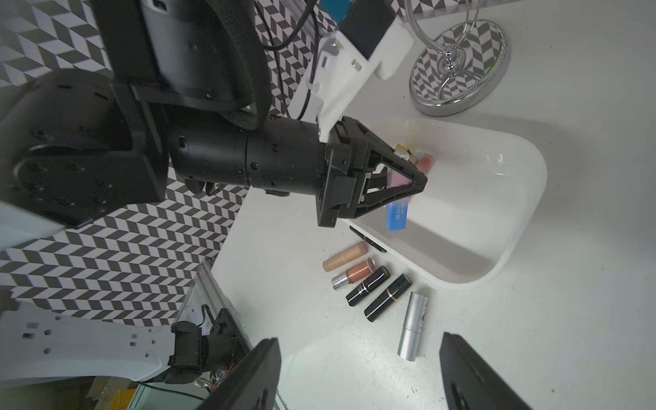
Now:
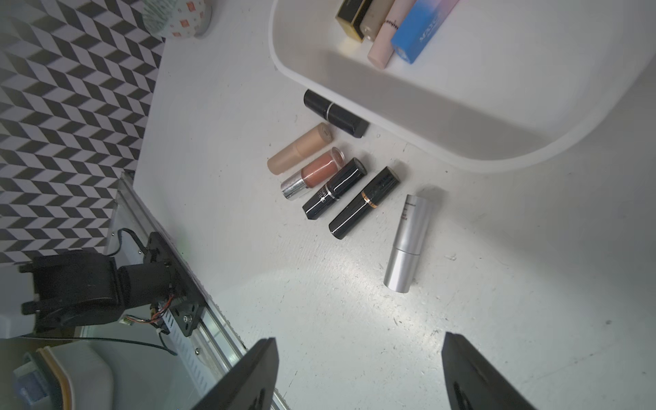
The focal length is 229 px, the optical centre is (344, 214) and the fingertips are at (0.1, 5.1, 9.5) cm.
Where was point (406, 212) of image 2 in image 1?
[410, 303]
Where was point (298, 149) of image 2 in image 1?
[344, 256]
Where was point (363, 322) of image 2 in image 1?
[388, 390]
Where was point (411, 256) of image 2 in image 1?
[415, 333]
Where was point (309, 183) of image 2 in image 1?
[350, 280]
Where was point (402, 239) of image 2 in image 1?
[408, 321]
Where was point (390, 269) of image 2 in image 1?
[401, 343]
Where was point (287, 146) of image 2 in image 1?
[337, 253]
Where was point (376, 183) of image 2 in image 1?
[396, 284]
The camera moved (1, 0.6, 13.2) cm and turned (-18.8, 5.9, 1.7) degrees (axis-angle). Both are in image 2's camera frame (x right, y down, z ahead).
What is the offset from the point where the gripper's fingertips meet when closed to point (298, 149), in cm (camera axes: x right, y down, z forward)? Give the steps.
Same point in image 1: (344, 256)
Lens distortion: small, but non-square pixels can throw off triangulation
Depth ≈ 24.8 cm
Right of the camera ≈ -5.0 cm
Down from the camera ≈ -6.6 cm
From the fingertips = (right, down, depth) − fingertips = (-5.0, -6.6, 24.8) − (0.1, 5.1, 9.5) = (-5.1, -11.7, 15.3) cm
Would the fingertips close on that exact spot? no
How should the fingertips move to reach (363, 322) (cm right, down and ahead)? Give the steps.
Same point in image 1: (388, 390)
Lens distortion: small, but non-square pixels can throw off triangulation
Depth ≈ 22.3 cm
Right of the camera ≈ 1.9 cm
Down from the camera ≈ 9.9 cm
From the fingertips = (right, down, depth) − fingertips = (1.9, 9.9, 22.3) − (0.1, 5.1, 9.5) = (1.8, 4.8, 12.8) cm
Would the fingertips close on that exact spot? no
